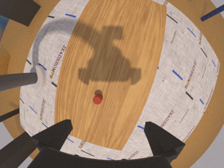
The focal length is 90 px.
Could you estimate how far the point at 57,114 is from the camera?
10.12 inches

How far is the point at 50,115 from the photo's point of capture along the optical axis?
26.1 centimetres

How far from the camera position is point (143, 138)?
0.836 ft

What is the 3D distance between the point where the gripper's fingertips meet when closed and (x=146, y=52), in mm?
210

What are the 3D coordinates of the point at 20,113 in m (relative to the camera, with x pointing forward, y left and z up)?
(0.278, 0.510, -0.165)

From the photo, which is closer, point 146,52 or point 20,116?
point 146,52

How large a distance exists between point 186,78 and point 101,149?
1.311 ft

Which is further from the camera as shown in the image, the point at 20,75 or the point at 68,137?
the point at 68,137

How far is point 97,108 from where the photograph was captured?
9.69 inches

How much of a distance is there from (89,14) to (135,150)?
1.676 feet

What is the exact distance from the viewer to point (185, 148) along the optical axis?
1.116 meters

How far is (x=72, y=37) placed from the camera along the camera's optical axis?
22.3cm

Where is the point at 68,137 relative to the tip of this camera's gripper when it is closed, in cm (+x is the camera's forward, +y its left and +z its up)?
(15.8, 16.3, -14.8)

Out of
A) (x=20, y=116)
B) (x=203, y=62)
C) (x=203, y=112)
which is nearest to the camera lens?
(x=203, y=62)

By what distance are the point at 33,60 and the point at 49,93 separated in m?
0.155

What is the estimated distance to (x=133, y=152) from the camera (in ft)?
0.872

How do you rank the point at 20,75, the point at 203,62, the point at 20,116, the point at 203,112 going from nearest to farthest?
the point at 20,75
the point at 203,62
the point at 203,112
the point at 20,116

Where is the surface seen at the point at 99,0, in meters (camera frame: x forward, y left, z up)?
(0.202, 0.042, 0.284)

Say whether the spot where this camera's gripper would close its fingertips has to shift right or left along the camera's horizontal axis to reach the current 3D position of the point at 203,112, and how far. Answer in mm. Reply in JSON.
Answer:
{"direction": "right", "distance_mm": 438}

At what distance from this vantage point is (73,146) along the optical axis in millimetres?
275

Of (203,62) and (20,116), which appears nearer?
(203,62)

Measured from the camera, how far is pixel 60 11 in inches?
8.28

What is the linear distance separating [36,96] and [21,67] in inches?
67.14

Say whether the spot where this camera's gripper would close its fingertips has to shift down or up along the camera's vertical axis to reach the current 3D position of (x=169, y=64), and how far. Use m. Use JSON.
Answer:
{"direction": "up", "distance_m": 0.119}

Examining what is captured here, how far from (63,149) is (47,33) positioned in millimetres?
494

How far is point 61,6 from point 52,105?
0.389 meters

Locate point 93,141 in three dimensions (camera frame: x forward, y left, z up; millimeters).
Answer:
(264, 67, -207)
